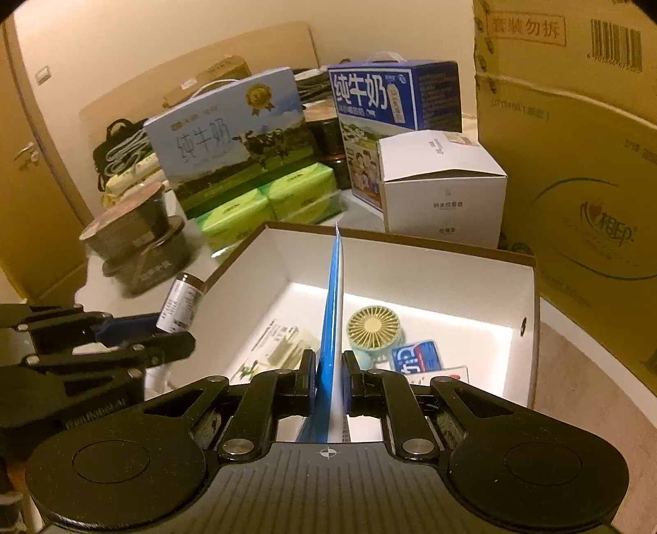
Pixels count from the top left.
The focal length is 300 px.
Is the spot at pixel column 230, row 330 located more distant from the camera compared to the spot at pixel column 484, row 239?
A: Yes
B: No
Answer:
A
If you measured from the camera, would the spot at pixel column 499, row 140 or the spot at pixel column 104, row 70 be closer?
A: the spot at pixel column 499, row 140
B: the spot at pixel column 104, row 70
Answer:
A
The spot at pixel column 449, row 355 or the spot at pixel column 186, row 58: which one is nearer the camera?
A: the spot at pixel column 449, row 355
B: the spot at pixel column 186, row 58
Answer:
A
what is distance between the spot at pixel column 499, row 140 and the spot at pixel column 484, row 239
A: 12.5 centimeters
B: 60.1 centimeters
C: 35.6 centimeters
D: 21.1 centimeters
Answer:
A
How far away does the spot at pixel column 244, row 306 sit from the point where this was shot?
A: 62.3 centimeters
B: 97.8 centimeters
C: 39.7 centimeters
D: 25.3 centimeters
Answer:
C
